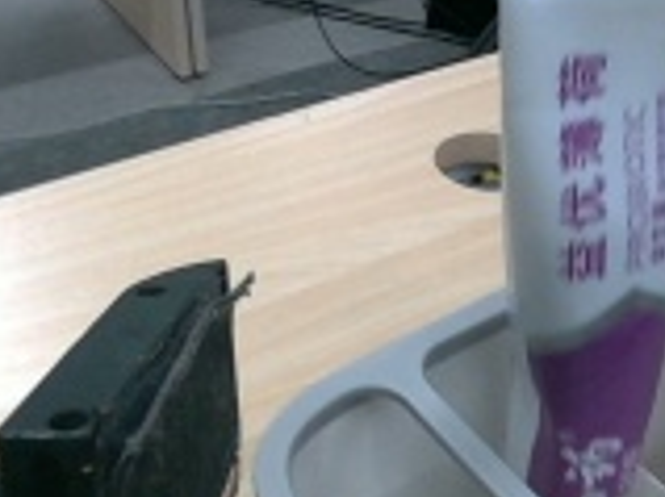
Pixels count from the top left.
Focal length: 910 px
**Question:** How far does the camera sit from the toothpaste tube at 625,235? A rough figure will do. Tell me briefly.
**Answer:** The camera is separated from the toothpaste tube at 625,235 by 0.15 metres.

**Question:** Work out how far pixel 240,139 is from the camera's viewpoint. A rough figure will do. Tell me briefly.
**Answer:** In this image, the depth of pixel 240,139 is roughly 0.45 metres.

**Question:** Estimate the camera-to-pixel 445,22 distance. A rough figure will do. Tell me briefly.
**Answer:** Looking through the camera, pixel 445,22 is about 1.65 metres away.

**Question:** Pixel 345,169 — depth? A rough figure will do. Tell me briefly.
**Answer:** The z-distance from the camera to pixel 345,169 is 0.43 metres.

